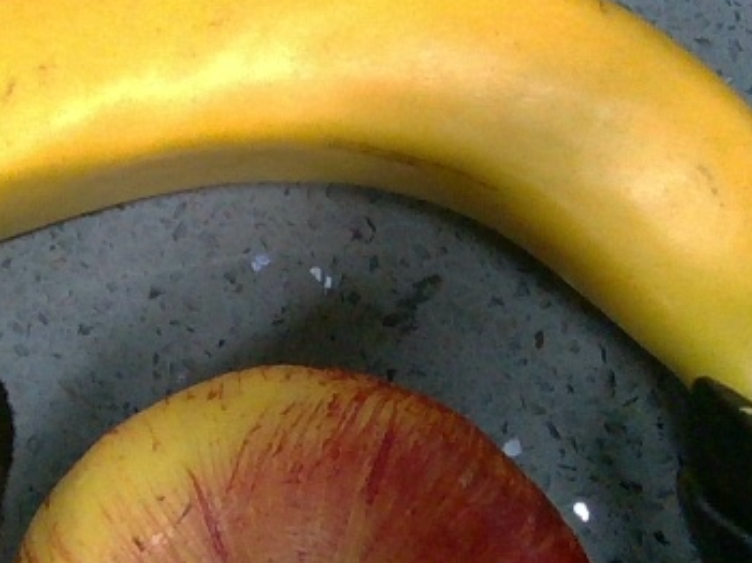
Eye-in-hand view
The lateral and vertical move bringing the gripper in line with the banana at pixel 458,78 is 1.9cm right and 2.6cm up.
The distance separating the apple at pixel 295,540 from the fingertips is 2.4cm.
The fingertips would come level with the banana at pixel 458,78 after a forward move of 3.5cm.
